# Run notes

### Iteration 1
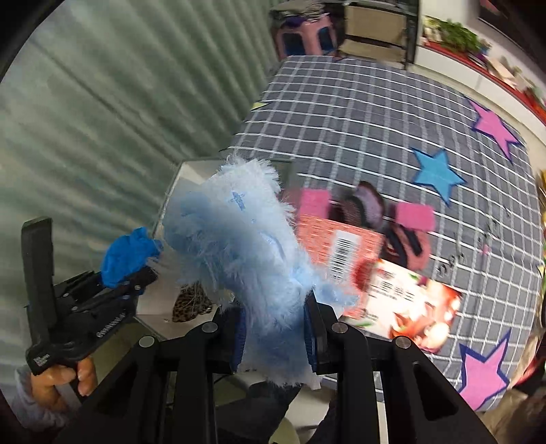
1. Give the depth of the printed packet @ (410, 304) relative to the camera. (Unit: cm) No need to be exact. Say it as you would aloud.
Twenty-one centimetres.
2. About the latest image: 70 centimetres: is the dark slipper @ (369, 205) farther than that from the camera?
No.
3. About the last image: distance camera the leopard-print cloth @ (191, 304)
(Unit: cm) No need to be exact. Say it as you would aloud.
Thirty-two centimetres.

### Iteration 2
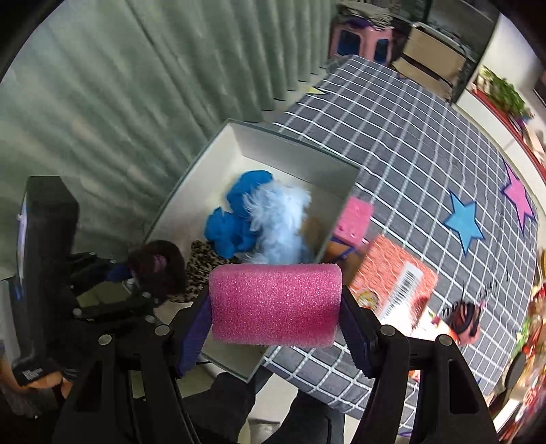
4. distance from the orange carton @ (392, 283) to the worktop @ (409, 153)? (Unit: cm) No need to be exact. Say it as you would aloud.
Thirty-three centimetres.
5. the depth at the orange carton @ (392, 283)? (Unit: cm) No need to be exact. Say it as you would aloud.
Fifteen centimetres.
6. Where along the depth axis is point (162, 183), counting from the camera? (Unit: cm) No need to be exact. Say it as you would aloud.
Eighty-five centimetres.
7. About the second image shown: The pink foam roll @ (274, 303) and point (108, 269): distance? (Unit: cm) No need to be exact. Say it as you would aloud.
Sixteen centimetres.
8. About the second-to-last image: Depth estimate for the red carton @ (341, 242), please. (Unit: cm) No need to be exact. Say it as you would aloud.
Eighteen centimetres.
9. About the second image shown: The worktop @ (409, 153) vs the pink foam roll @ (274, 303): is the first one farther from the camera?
Yes.
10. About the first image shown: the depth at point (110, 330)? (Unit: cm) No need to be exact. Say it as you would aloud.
Eleven centimetres.
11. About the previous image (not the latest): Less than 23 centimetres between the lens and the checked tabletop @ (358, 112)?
No.
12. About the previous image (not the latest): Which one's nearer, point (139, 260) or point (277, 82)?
Point (139, 260).
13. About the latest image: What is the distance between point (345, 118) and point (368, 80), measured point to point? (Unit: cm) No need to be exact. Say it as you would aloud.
Nineteen centimetres.
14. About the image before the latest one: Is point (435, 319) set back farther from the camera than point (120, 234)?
No.
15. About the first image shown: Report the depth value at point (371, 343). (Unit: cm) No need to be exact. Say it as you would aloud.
Seven centimetres.
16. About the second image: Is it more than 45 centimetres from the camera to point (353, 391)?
No.
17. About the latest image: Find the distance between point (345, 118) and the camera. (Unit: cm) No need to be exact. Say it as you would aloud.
Thirty-seven centimetres.
